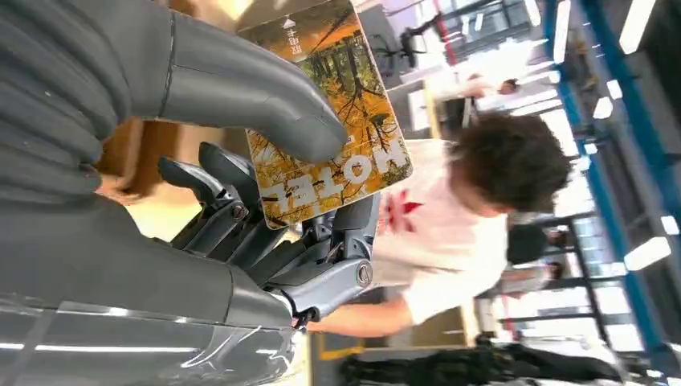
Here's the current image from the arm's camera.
the camera and the spot at pixel column 309, row 205 less than 200 mm apart?
Yes
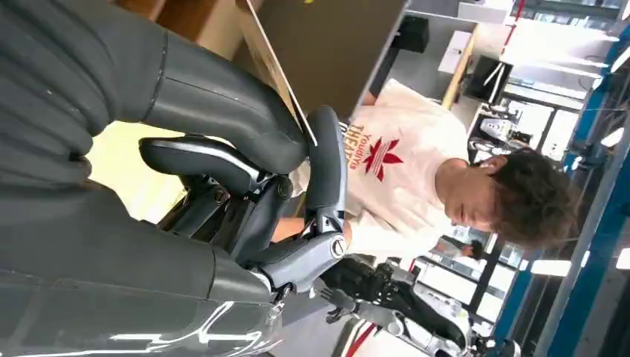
the camera and the spot at pixel column 324, row 51 less than 400 mm apart?
Yes
